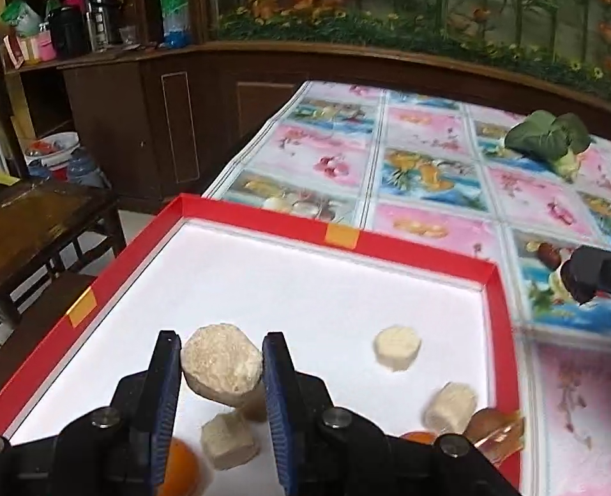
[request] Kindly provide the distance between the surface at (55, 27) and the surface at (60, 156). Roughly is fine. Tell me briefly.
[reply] Around 21 inches, point to point.
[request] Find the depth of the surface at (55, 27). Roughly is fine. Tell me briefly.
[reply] About 43 inches from the camera.
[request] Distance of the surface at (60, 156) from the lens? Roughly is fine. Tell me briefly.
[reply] Roughly 52 inches.
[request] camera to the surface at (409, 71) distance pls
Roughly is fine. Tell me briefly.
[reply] Its depth is about 45 inches.
